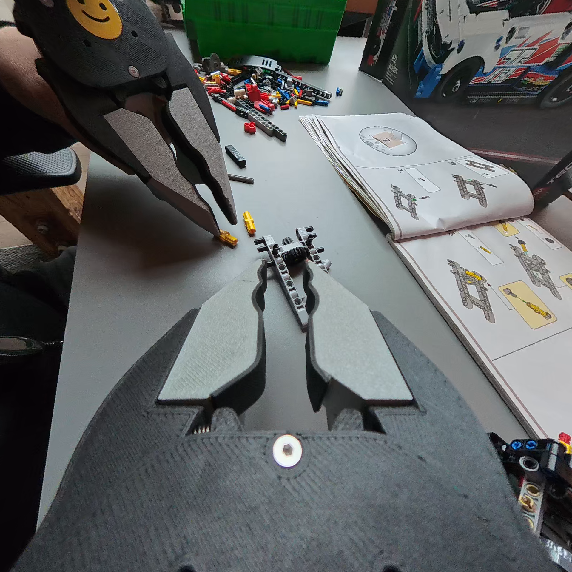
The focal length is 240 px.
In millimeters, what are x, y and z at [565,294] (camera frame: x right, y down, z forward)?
(263, 8, 225)

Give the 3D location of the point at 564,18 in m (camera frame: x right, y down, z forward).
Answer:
(0.277, -0.265, 0.238)

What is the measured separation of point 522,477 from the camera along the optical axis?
0.126m

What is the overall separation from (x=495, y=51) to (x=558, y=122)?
0.131 meters

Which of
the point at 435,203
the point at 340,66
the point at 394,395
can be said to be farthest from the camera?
the point at 340,66

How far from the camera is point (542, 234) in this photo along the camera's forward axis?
0.883ft

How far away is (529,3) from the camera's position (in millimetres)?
262

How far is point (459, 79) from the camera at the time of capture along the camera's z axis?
34.3 cm

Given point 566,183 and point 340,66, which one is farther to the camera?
point 340,66

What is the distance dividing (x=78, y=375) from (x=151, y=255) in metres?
0.100

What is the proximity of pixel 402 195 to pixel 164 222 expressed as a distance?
25.7 centimetres

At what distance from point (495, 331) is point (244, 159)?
300mm

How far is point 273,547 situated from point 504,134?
442 mm

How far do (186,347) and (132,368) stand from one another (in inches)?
0.61

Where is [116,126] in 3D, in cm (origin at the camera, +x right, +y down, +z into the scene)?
(-10.8, -10.2, 15.3)

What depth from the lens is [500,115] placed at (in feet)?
0.985

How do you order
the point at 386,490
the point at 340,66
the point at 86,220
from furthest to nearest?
the point at 340,66 > the point at 86,220 > the point at 386,490

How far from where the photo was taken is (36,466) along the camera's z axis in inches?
5.93

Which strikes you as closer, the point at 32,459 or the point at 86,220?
the point at 32,459

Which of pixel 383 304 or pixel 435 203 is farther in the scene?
pixel 435 203

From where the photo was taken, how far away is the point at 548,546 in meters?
0.108

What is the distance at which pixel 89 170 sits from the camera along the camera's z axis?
0.255 metres

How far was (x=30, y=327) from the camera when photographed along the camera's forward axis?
20.6 cm
